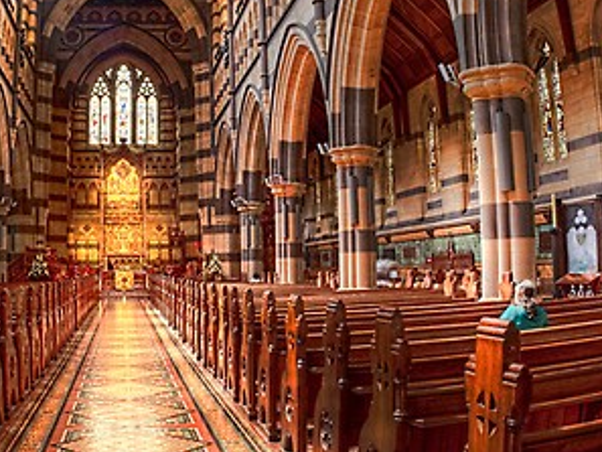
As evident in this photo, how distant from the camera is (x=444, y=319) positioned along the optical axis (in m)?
5.54

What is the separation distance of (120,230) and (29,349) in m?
26.5

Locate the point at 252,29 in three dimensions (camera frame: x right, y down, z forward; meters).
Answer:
(-1.66, -6.31, 22.89)

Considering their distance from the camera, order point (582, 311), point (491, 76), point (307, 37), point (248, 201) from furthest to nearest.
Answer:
point (248, 201) → point (307, 37) → point (491, 76) → point (582, 311)

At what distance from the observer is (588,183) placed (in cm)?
1470

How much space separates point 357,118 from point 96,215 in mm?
21148

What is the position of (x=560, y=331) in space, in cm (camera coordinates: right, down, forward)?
(146, 60, 456)

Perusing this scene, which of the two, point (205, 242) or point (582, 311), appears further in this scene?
point (205, 242)

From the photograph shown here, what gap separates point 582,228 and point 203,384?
9244mm

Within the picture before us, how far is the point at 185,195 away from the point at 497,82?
24.6 meters

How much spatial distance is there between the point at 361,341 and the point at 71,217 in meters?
30.2

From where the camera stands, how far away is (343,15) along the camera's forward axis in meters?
14.8

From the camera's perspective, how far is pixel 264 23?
21.3 meters

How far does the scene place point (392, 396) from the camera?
3.49 meters

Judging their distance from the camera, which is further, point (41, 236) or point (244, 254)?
point (41, 236)

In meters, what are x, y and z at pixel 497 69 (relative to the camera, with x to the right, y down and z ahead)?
(2.45, -2.03, 9.76)

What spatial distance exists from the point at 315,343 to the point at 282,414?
90 centimetres

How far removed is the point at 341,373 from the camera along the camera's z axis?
4.12 meters

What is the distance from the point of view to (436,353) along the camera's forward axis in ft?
13.5

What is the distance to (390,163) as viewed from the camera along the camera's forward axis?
2248cm

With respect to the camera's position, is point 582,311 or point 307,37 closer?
point 582,311

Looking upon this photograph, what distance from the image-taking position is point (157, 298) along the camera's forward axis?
2339 cm

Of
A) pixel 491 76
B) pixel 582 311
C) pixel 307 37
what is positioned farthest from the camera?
pixel 307 37
